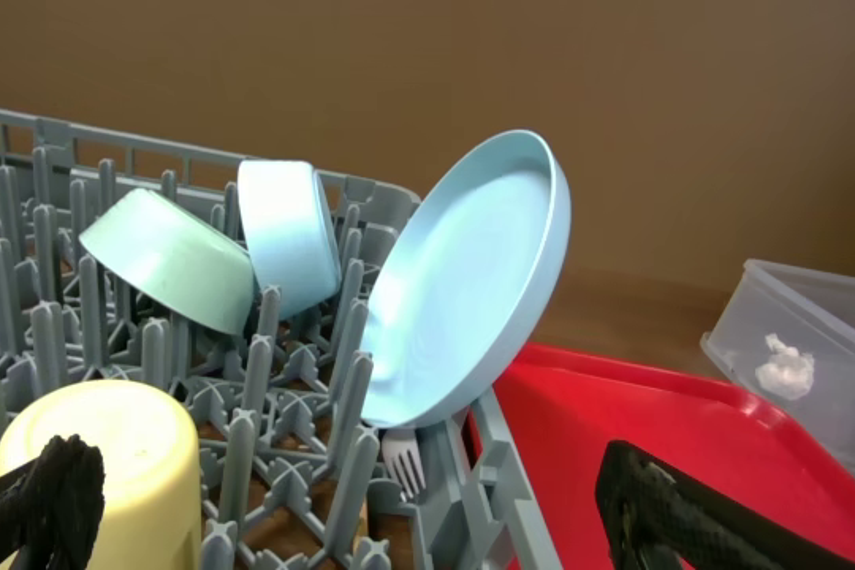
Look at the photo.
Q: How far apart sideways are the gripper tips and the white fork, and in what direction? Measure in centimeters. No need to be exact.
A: right by 3
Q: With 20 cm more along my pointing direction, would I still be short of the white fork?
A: no
